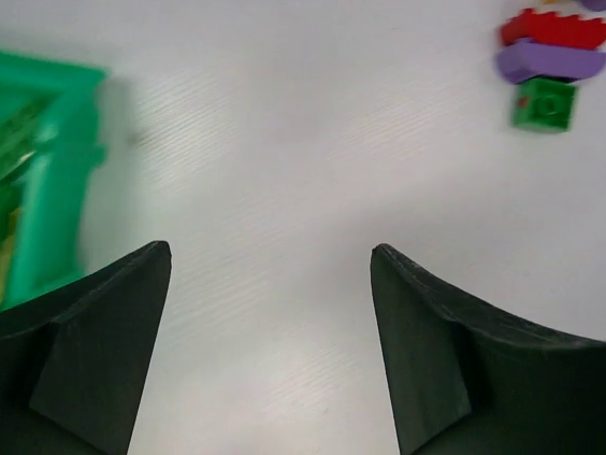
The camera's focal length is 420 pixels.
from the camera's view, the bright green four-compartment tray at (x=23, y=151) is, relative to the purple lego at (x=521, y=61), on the left.
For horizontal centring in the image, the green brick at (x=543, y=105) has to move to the left.
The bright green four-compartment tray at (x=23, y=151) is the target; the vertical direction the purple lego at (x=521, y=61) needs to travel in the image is down.
